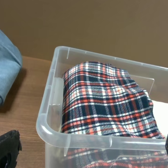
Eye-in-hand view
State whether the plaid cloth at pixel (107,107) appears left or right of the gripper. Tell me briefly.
My answer: right.

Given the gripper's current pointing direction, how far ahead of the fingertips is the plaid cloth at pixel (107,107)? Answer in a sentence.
The plaid cloth at pixel (107,107) is 14 centimeters ahead.

